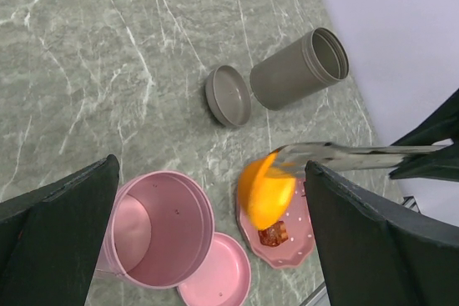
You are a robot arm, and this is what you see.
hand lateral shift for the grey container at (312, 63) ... right: 5.9 inches
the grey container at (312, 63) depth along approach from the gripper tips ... 13.7 inches
